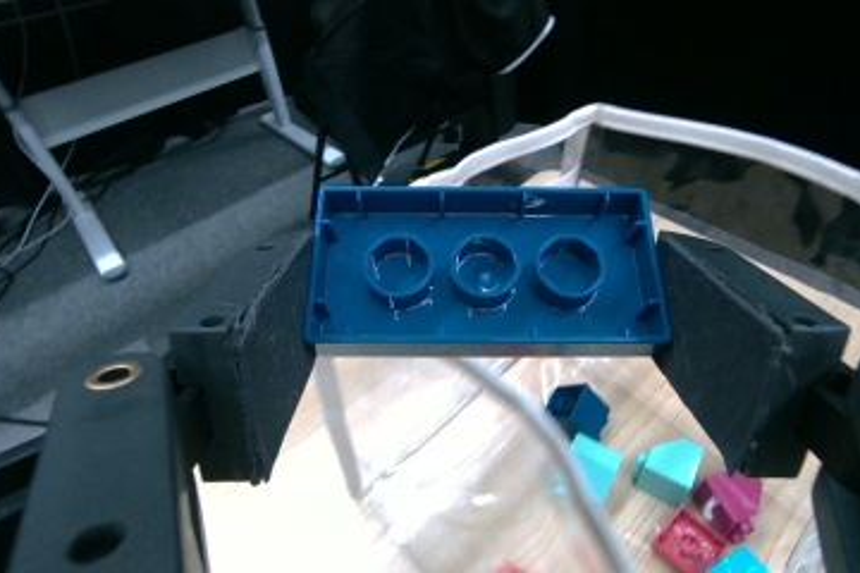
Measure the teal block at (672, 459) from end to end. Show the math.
True span ≈ 3.8 cm
Opposite edges: (655, 493), (682, 440)
Span in pixels = √((682 − 655)² + (493 − 440)²) = 59 px
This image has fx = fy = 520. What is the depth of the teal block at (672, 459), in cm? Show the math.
Distance = focal length × true span ÷ span in pixels = 520 × 3.8 ÷ 59 = 33.5 cm
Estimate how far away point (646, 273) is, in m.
0.102
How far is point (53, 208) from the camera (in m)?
1.774
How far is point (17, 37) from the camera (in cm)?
149.1
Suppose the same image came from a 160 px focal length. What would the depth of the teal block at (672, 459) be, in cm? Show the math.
Distance = focal length × true span ÷ span in pixels = 160 × 3.8 ÷ 59 = 10.3 cm
